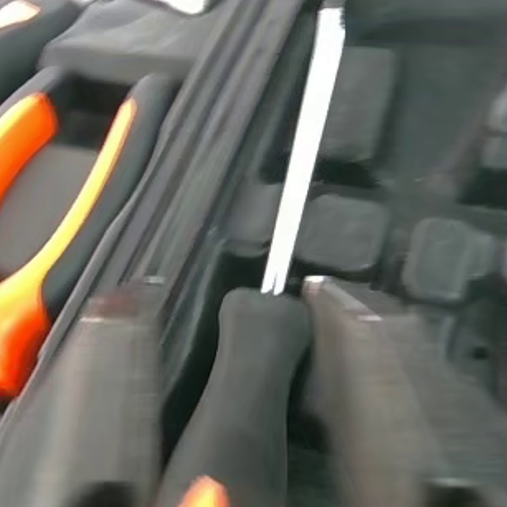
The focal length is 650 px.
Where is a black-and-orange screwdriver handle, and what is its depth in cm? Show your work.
Pixel: (222, 496)
Edges: (171, 459), (284, 475)
Size in the image = sqrt((284 - 171)^2 + (475 - 459)^2) = 114 px
Actual size: about 2.0 cm
Depth = focal length * actual size / size in the image = 650 * 2.0 / 114 = 11.4 cm
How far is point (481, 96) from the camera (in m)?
0.17
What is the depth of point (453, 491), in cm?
6.4
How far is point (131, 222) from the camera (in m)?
0.15
